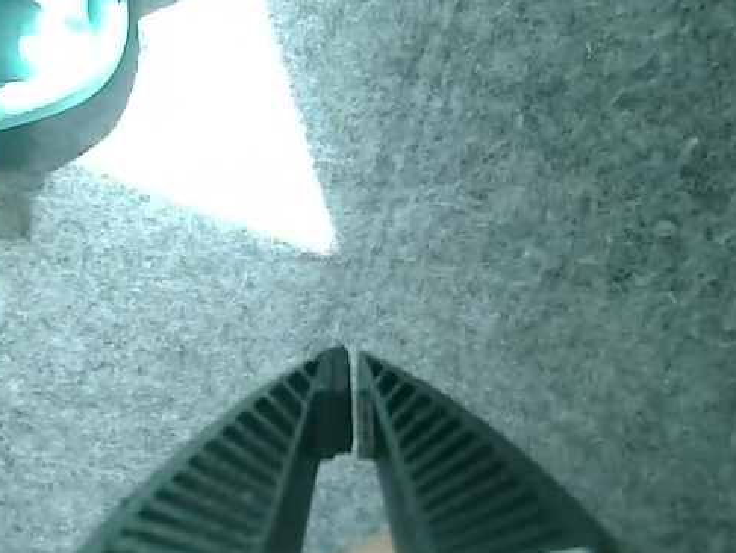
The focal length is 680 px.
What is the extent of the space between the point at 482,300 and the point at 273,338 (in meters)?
0.073

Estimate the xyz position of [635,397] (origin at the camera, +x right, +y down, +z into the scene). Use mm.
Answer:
(92, 42, 234)

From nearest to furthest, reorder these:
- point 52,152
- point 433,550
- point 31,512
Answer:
point 433,550 < point 52,152 < point 31,512

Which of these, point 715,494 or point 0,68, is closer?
point 0,68

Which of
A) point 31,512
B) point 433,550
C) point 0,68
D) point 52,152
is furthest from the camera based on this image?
point 31,512

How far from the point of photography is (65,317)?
24.2 cm

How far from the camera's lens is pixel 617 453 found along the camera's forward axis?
239 mm

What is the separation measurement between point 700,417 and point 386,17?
17.0cm

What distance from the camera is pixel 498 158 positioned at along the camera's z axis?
0.218 meters

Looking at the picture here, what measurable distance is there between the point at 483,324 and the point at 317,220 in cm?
6.6

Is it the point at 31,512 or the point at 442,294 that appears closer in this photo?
the point at 442,294

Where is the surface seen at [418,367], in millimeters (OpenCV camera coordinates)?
(17, 31, 235)

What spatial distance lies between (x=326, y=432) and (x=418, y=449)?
24 millimetres

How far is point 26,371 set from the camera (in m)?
0.247

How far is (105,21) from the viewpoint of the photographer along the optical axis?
0.690ft

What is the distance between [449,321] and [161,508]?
151 millimetres

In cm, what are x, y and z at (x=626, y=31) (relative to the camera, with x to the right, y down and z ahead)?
(8.0, -7.6, 20.7)

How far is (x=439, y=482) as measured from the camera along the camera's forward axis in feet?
0.314

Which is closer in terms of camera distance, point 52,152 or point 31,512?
point 52,152

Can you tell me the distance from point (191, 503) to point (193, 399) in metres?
0.159

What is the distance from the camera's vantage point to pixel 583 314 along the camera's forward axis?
22.8 centimetres

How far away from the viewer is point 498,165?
0.218 meters

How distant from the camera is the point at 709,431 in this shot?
23.5 cm
